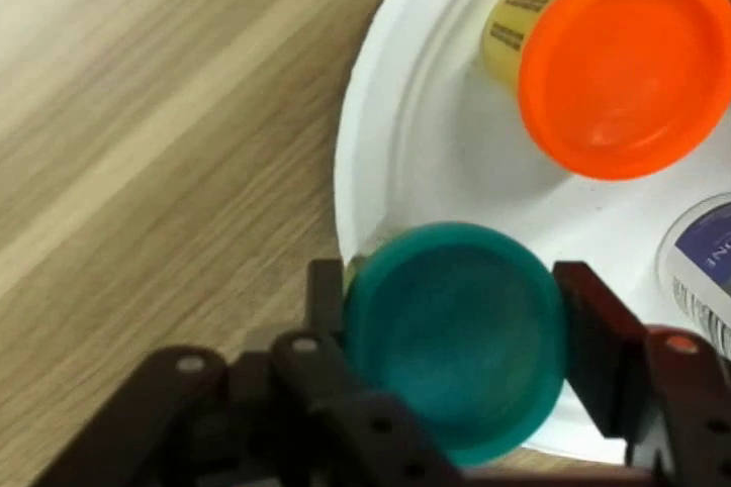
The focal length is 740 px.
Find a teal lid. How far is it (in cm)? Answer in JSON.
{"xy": [453, 311], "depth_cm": 15.9}
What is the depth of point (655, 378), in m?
0.113
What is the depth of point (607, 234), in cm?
24.9
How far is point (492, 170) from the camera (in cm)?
23.8
